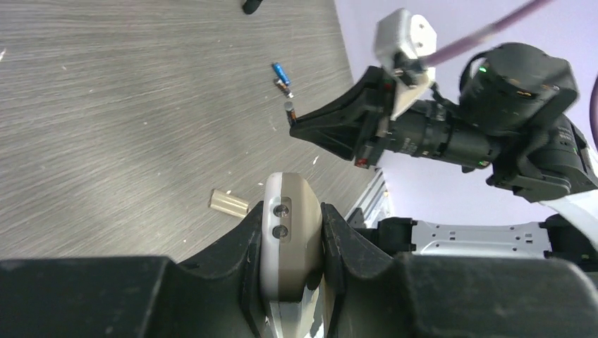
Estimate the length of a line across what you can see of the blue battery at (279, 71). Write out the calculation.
True size ≈ 4.3 cm
Edge pixels: (274, 63), (288, 85)
Size in pixels = √((288 − 274)² + (85 − 63)²) = 26 px
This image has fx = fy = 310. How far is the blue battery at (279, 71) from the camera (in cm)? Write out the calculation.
Distance from the camera = focal length × true size ÷ size in pixels = 310 × 4.3 ÷ 26 = 51.3 cm
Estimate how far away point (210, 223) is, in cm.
36.4
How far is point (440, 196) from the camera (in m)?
0.828
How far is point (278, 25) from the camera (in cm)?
52.5
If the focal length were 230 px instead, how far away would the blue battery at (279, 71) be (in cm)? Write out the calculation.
Distance from the camera = focal length × true size ÷ size in pixels = 230 × 4.3 ÷ 26 = 38.0 cm
